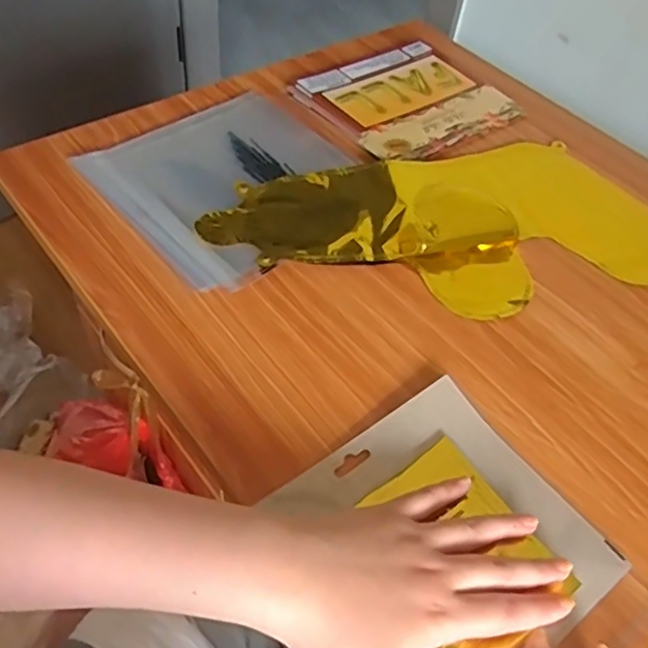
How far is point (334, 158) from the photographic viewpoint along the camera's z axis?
588 millimetres

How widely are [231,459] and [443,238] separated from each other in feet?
0.84

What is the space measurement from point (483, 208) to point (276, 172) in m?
0.19

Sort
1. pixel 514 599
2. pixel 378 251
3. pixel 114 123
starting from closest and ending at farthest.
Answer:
pixel 514 599
pixel 378 251
pixel 114 123

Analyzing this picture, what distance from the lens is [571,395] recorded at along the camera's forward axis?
0.46 m

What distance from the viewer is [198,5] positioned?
5.414 ft

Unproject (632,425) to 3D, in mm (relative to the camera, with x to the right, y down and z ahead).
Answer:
(220, 73, 446)

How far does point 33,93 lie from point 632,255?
1.36 m

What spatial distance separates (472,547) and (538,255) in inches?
11.22

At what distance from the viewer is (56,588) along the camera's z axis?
303 mm

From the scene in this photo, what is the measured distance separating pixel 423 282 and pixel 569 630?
0.883ft

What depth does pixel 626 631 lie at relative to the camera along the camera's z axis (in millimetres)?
358

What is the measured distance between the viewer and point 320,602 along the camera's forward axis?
31.0cm

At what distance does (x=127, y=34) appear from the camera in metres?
1.49

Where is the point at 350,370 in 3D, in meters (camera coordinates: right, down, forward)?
(0.019, 0.033, 0.454)

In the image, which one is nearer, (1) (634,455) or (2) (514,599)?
(2) (514,599)

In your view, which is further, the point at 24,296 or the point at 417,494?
the point at 24,296

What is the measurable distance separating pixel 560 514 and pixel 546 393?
92mm

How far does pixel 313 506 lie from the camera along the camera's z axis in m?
0.39

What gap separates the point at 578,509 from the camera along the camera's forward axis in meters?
0.40

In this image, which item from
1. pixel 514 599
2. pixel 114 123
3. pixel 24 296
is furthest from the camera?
pixel 24 296

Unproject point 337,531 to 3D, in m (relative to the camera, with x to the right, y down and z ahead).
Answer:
(0.007, 0.111, 0.334)

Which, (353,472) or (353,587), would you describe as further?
(353,472)
